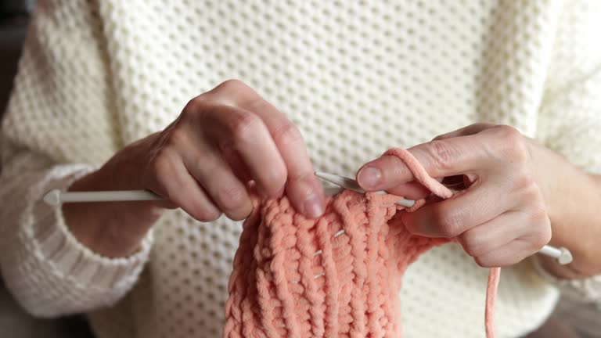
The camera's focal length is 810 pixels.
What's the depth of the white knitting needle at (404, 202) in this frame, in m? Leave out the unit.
0.489
